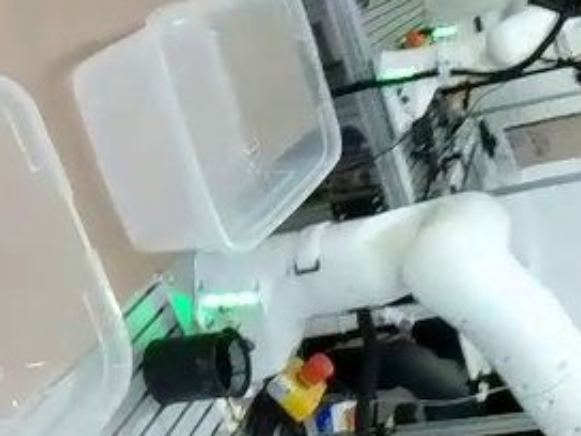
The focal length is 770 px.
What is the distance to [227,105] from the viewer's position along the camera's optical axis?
2.885 ft

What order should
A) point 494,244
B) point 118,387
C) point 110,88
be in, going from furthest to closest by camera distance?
point 494,244 > point 110,88 > point 118,387

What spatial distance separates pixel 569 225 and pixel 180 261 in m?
1.57

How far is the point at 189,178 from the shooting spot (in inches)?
23.18

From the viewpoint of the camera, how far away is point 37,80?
0.59 m

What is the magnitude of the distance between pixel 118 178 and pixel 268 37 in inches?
17.40

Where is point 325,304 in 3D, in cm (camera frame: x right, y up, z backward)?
(4.3, -10.6, -94.6)

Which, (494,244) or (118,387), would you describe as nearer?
(118,387)

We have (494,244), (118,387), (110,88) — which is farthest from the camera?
(494,244)

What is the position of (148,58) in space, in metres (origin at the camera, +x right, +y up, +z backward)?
(-0.106, 0.119, -0.565)

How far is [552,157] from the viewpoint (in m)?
2.38

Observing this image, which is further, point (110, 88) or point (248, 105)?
point (248, 105)

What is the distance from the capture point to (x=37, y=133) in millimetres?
431

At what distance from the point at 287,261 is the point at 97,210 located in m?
0.35

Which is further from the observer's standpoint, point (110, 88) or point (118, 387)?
point (110, 88)

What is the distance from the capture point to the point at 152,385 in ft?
2.86

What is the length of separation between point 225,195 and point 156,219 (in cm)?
21.0

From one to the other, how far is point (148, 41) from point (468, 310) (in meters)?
0.49

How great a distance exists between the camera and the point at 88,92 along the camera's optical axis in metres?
0.62

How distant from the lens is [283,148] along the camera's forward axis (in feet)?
3.25

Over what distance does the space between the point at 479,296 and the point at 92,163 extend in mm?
459

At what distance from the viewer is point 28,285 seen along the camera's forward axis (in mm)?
542

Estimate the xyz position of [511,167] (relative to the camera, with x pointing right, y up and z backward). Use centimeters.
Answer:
(70.4, 16.9, -241.4)
